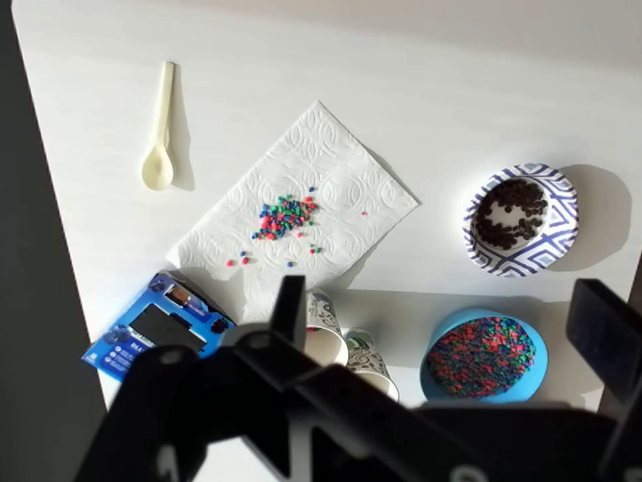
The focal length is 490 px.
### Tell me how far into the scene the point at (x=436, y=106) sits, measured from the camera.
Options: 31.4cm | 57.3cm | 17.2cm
57.3cm

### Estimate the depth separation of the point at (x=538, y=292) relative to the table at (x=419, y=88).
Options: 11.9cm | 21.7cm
11.9cm

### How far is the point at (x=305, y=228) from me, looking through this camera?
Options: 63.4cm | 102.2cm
63.4cm

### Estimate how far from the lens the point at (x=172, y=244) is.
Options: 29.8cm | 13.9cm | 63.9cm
63.9cm

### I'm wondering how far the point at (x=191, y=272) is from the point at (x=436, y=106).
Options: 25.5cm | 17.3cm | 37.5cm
37.5cm

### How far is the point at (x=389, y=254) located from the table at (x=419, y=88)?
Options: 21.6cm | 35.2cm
21.6cm

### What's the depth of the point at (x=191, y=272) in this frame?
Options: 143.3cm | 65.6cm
65.6cm

